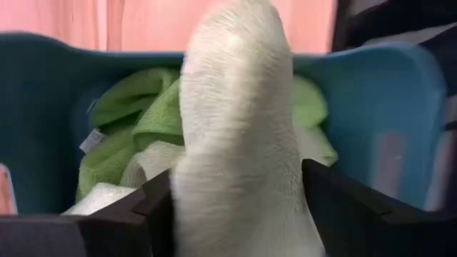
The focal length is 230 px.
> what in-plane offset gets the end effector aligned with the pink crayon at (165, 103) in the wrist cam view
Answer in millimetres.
There isn't a pink crayon in this view.
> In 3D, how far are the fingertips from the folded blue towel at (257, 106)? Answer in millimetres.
I can't find the folded blue towel in this picture.
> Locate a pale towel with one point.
(239, 128)
